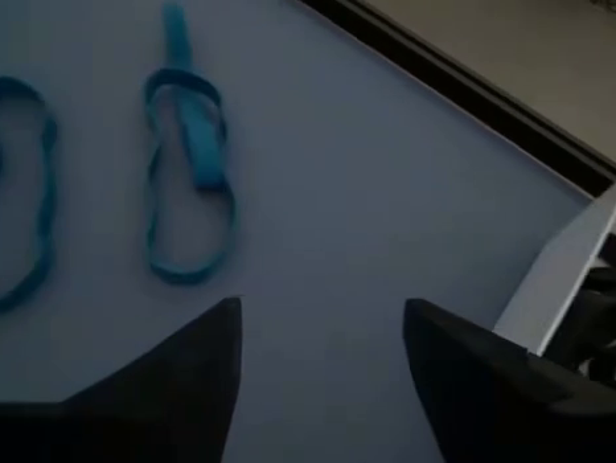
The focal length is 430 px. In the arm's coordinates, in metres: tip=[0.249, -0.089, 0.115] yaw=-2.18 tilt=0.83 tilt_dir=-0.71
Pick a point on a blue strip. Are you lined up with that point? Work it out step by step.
Blue strip: pixel (1, 87)
Spot straight below the gripper: (278, 386)
Gap right in the image ≈ -0.182 m
Gap up in the image ≈ 0.177 m
Image right, in the arm's axes = (cos(yaw), sin(yaw)) = (cos(-2.18), sin(-2.18)) = (-0.572, -0.820)
Image up, in the arm's axes = (-sin(yaw), cos(yaw)) = (0.820, -0.572)
Move = gap right · image right + gap up · image up = -0.182 · (-0.572, -0.820) + 0.177 · (0.820, -0.572) = (0.249, 0.048) m
Goal = tip + move = (0.249, -0.089) + (0.249, 0.048) = (0.498, -0.041) m
Distance to move = √(0.249² + 0.048²) = 0.254 m
Lined up (within 0.02 m)? 0.254 ≥ 0.02, so no
